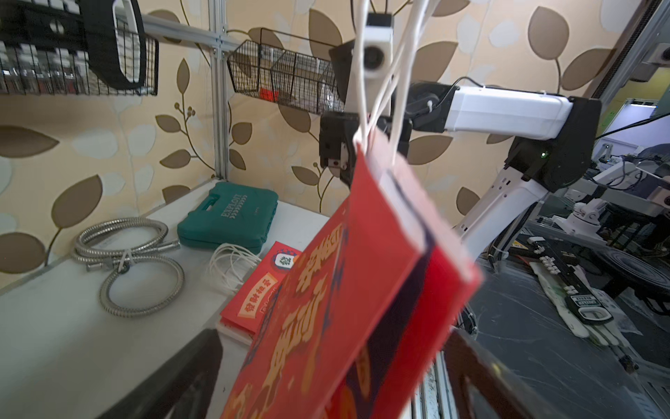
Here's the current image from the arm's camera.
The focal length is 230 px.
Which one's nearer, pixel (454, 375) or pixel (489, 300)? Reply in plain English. Checking pixel (454, 375) against pixel (489, 300), the one with less depth is pixel (454, 375).
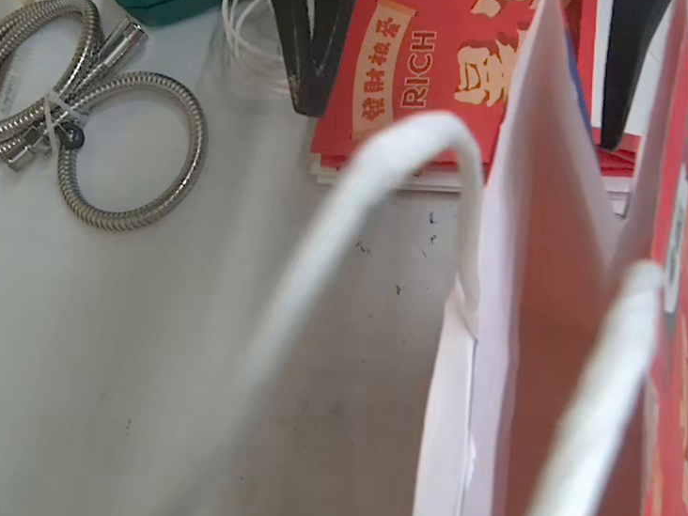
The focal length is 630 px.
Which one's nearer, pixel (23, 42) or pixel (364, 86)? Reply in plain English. Checking pixel (23, 42) against pixel (364, 86), the one with less depth is pixel (364, 86).
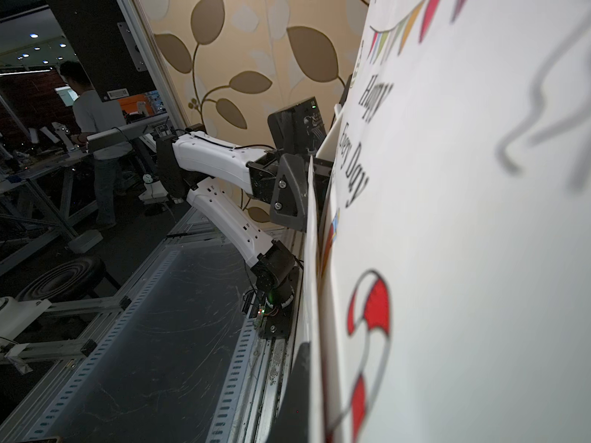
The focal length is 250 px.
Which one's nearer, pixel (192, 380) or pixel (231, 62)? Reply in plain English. Checking pixel (192, 380) against pixel (231, 62), the one with less depth is pixel (192, 380).
